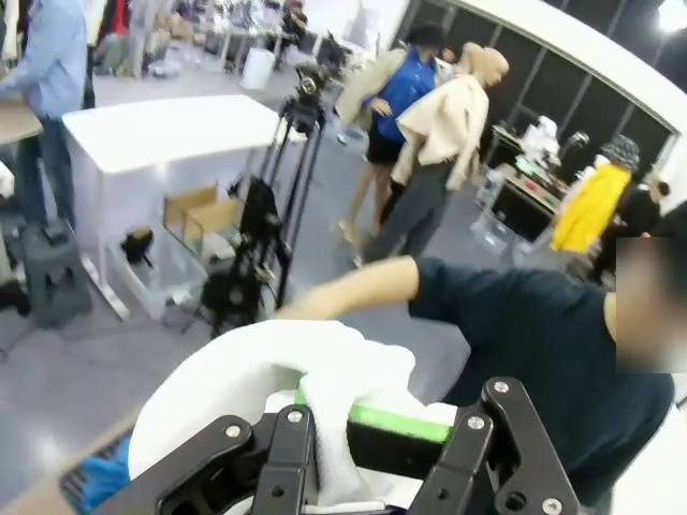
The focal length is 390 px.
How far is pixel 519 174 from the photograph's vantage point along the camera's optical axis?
3.820m

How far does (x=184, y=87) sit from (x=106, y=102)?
130.6 centimetres

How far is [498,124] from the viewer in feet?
18.958

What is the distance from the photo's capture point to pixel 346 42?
5630 mm

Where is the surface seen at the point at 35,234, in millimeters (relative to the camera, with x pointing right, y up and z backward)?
(-1434, 157, -1405)

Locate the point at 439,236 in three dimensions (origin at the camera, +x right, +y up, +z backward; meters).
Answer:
(0.919, 0.303, -3.645)

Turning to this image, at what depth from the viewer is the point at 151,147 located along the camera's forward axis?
4.527 ft

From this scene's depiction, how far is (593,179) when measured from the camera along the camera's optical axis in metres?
2.038

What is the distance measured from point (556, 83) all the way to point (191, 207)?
568.3cm

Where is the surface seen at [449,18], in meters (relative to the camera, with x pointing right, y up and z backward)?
(1.737, 4.100, -5.313)

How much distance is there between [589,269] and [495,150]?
241.1cm

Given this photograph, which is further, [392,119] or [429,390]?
[392,119]

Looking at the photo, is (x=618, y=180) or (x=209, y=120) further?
(x=618, y=180)

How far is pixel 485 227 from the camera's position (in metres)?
4.000

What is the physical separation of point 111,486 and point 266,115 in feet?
6.577

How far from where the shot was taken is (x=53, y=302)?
1645mm

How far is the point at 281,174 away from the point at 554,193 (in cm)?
288.9

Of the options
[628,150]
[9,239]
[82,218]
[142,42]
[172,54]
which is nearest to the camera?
[9,239]

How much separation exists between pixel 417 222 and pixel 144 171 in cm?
225.6

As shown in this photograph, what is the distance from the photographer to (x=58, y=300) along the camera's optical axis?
1666 mm

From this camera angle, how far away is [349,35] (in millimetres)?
5609

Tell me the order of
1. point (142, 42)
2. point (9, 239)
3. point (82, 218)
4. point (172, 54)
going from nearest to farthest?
1. point (9, 239)
2. point (82, 218)
3. point (142, 42)
4. point (172, 54)

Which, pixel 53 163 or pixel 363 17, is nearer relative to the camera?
pixel 53 163
